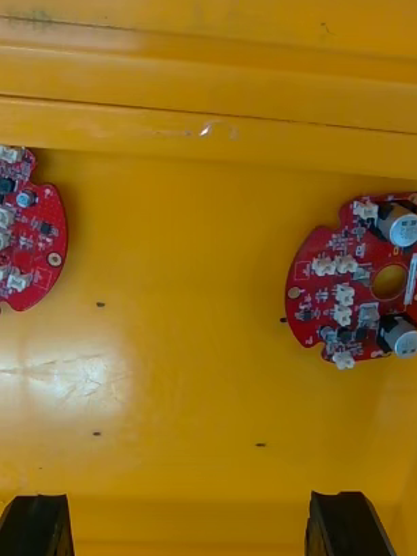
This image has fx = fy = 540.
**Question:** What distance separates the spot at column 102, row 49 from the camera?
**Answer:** ~6.9 in

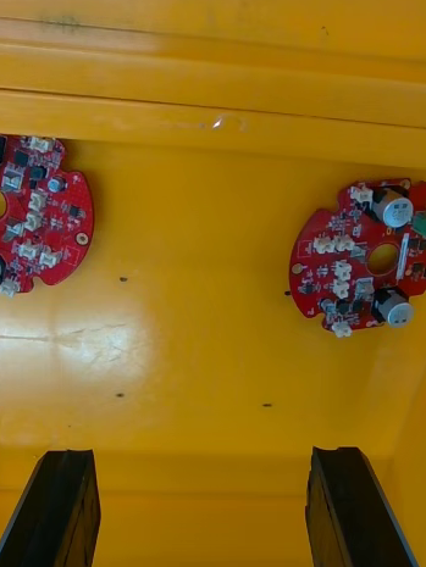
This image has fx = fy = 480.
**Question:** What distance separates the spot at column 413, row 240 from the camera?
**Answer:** ~10.3 in

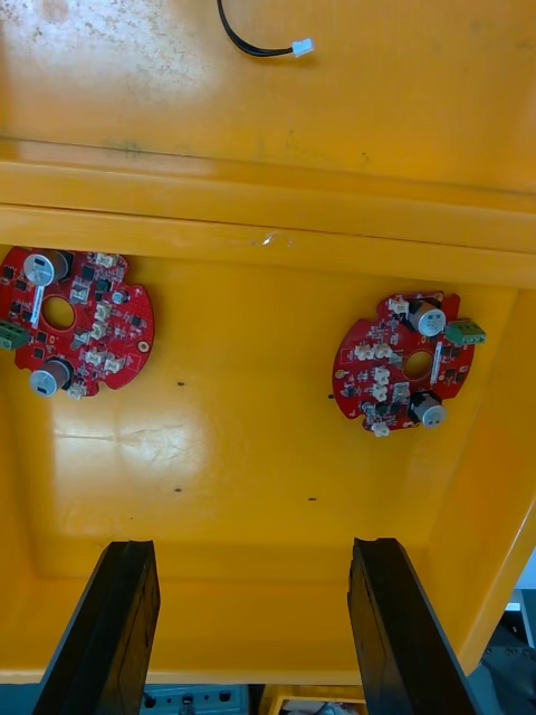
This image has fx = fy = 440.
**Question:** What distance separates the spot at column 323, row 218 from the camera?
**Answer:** ~6.6 in

